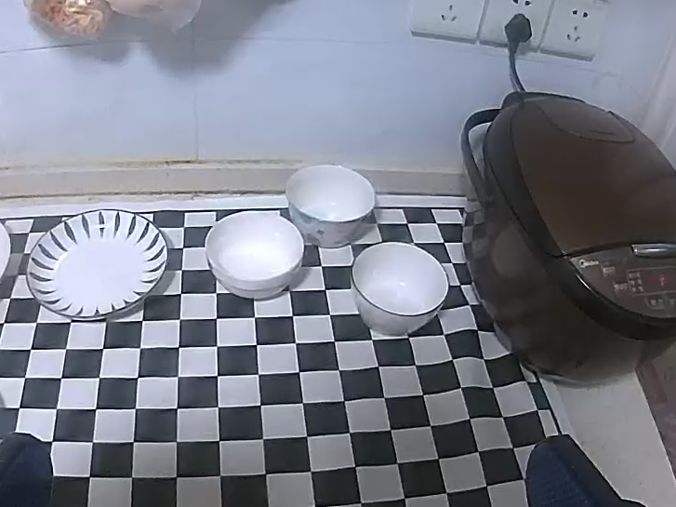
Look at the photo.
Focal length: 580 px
> To set a sponge in the opposite half of the image from the brown rice cooker, should the robot put it in the right or left half?
left
> After flipping this image so left swaps with right, is the brown rice cooker on the left or right?
left
